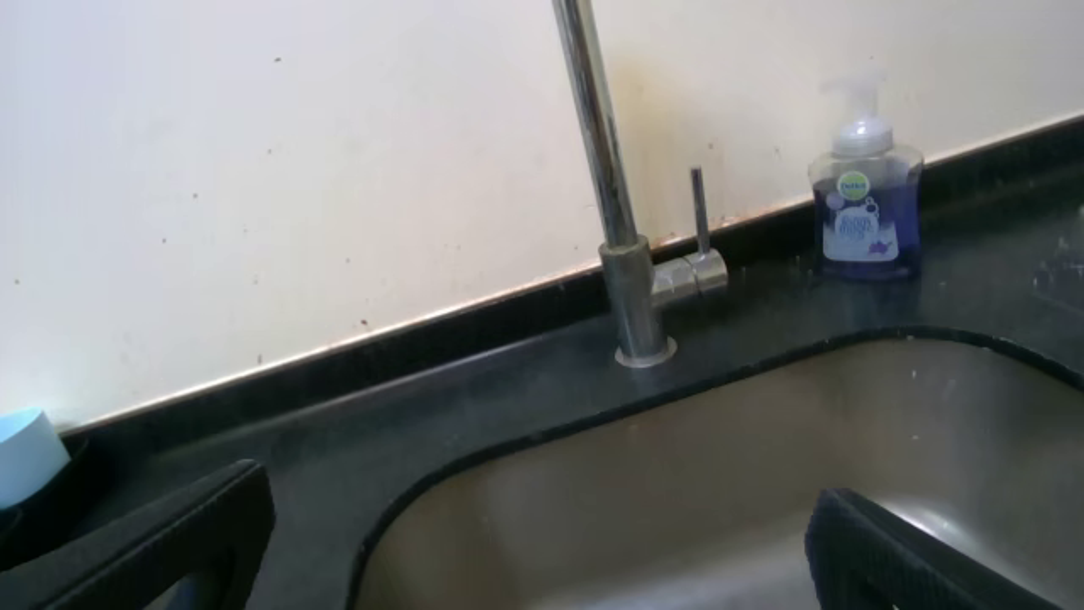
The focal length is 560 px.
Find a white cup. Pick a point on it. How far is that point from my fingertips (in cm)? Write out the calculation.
Where the fingertips would meet: pixel (541, 507), depth ≈ 9.7 cm
White cup: pixel (31, 448), depth ≈ 43.3 cm
Forward = object depth − fingertip depth = 43.3 − 9.7 = 33.6 cm
Right of the fingertips ≈ -40.0 cm
Down from the fingertips ≈ 7.4 cm
Straight-line distance = √(forward² + right² + down²) = √(33.6² + (-40.0)² + 7.4²) = 52.8 cm
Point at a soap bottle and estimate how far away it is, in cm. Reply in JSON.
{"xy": [864, 177], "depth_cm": 44.6}
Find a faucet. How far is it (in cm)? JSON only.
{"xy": [646, 287], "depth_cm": 41.2}
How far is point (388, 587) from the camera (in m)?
0.339
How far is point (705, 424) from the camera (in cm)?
40.9
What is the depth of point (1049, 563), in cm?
33.3
